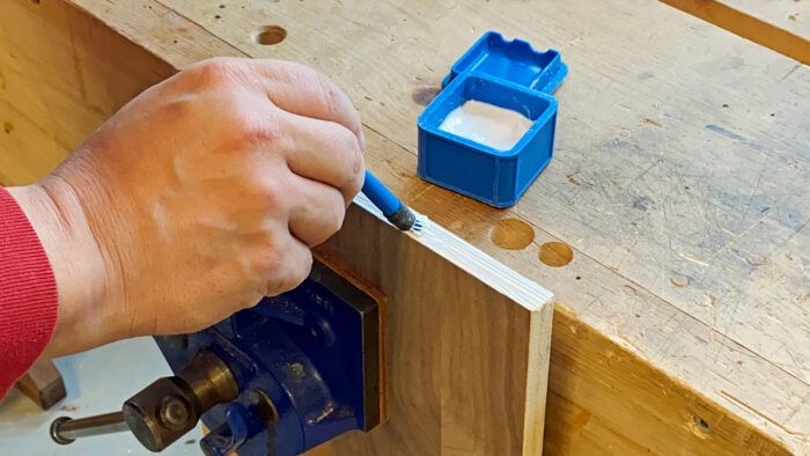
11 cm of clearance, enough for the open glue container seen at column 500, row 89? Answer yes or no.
yes

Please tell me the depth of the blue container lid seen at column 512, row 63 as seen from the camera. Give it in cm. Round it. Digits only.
70

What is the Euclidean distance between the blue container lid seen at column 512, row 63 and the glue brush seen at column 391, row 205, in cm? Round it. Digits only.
13

